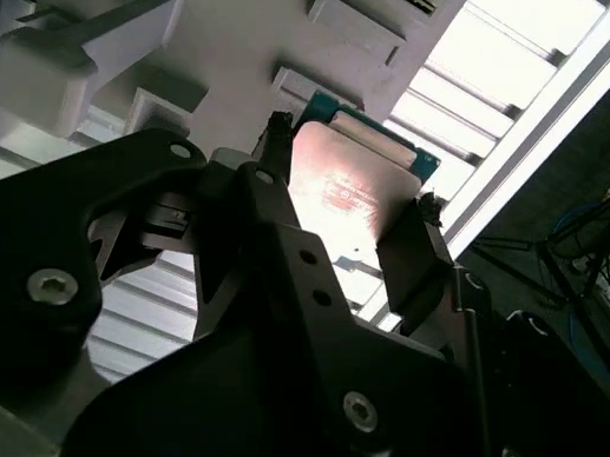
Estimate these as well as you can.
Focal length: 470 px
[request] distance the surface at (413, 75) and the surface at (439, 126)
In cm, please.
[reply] 4.3
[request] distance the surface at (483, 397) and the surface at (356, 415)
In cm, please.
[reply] 2.6
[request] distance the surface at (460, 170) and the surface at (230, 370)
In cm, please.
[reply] 29.1
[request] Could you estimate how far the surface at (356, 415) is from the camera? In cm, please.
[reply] 6.2
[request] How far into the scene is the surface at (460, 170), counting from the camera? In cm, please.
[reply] 32.6
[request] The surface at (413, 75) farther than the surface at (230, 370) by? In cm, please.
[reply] 21.4
